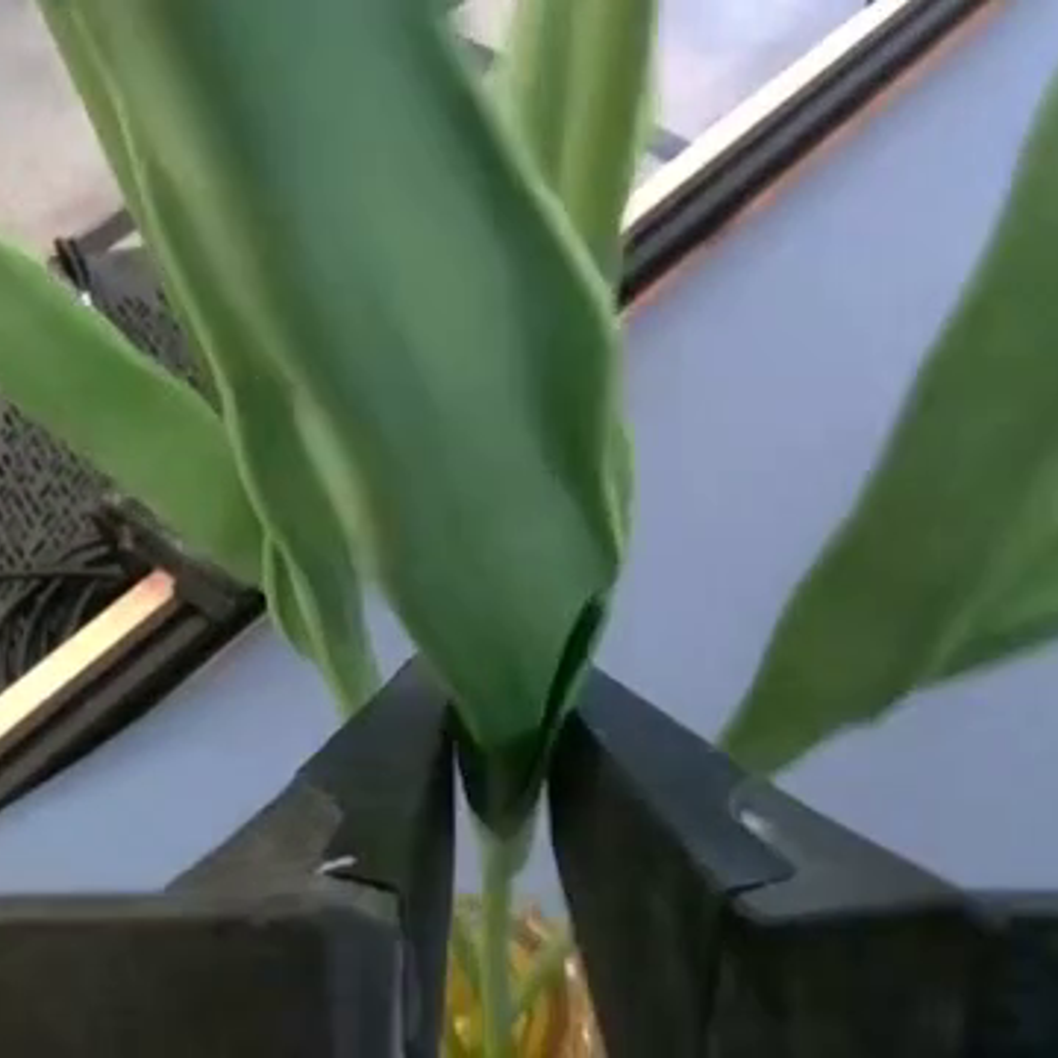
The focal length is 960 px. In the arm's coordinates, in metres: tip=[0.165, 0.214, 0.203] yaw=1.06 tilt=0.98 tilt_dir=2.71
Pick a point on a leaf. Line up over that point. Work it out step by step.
Leaf: at (997, 427)
Where the gripper would land: (497, 703)
Gap right in the image ≈ 0.044 m
Gap up in the image ≈ 0.005 m
Image right, in the arm's axes = (cos(yaw), sin(yaw)) = (cos(1.06), sin(1.06)) = (0.489, 0.872)
Image up, in the arm's axes = (-sin(yaw), cos(yaw)) = (-0.872, 0.489)
Move = gap right × image right + gap up × image up = 0.044 × (0.489, 0.872) + 0.005 × (-0.872, 0.489) = (0.017, 0.041) m
Target = tip + move = (0.165, 0.214) + (0.017, 0.041) = (0.182, 0.255) m
Length of the move = √(0.017² + 0.041²) = 0.044 m
Lined up before the move (within 0.02 m)? 0.044 ≥ 0.02, so no
